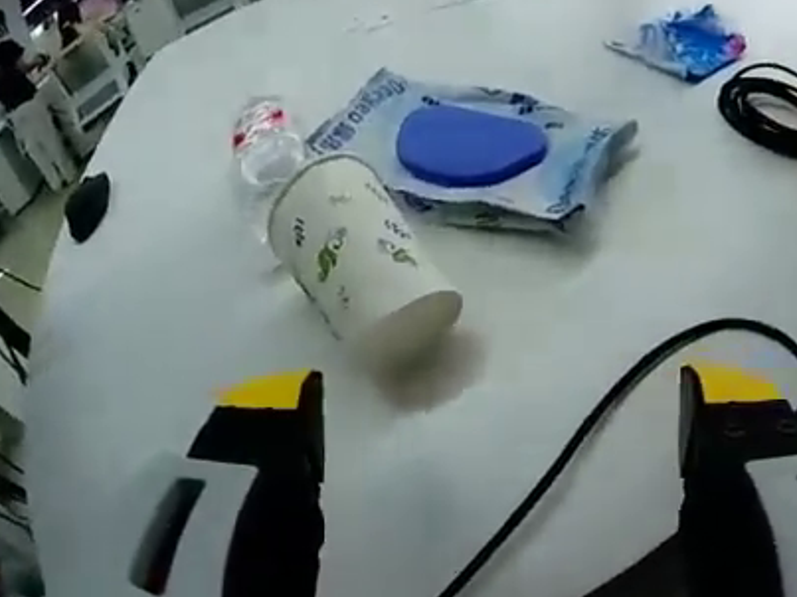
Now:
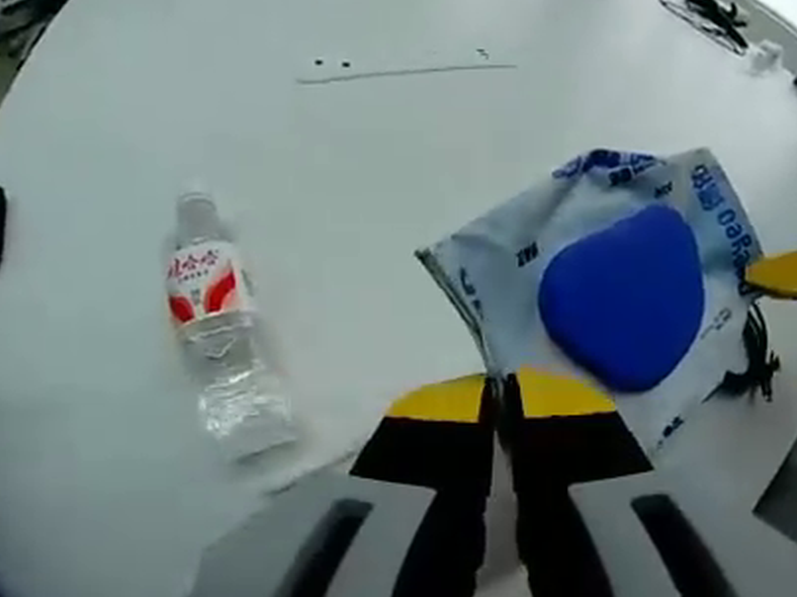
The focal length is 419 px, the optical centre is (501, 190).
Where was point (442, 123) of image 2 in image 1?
[471, 28]
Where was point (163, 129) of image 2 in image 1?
[240, 97]
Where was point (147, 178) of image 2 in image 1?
[228, 125]
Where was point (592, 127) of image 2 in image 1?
[614, 3]
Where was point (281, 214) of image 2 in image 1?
[337, 108]
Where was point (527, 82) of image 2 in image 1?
out of view
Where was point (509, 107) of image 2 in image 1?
[532, 7]
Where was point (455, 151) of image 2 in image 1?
[484, 39]
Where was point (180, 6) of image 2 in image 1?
[242, 36]
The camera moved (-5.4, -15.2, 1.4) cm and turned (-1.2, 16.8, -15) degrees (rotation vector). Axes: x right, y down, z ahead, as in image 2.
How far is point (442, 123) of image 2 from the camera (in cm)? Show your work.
In image 1: (471, 28)
Lens distortion: too large to triangulate
Depth ≈ 42.8 cm
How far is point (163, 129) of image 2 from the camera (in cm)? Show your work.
In image 1: (240, 97)
Lens distortion: too large to triangulate
Depth ≈ 30.0 cm
